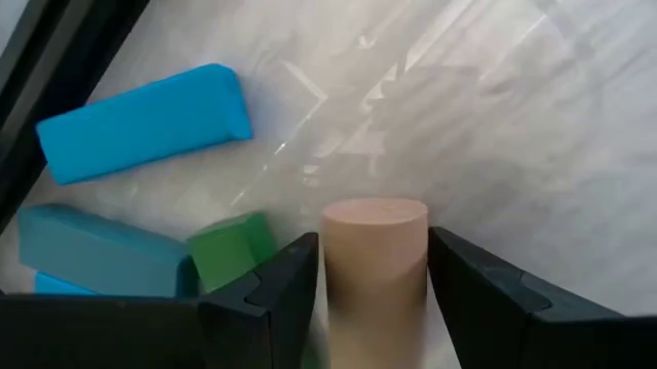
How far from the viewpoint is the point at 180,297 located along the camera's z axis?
0.390 feet

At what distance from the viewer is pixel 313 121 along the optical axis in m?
0.111

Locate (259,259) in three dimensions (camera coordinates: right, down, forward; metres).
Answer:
(-0.024, 0.024, 0.112)

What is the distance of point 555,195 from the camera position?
99mm

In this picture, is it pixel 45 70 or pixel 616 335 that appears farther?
pixel 45 70

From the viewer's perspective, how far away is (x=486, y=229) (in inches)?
4.17

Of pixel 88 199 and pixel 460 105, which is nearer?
pixel 460 105

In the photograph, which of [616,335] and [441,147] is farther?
[441,147]

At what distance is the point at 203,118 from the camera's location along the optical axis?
0.106m

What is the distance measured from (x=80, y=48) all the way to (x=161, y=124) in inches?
1.64

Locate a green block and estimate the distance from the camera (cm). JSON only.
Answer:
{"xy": [231, 249], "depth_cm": 11.0}

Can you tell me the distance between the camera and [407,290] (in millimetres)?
90

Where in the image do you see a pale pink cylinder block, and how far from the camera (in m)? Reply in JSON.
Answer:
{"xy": [375, 255], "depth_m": 0.087}

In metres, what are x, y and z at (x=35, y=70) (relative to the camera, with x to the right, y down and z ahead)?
(-0.103, -0.041, 0.114)

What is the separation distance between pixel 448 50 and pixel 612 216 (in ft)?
0.227

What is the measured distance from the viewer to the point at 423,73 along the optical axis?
101 mm

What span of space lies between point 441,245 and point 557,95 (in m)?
0.054

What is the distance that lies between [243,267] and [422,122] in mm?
74

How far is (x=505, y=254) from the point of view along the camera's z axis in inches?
4.17
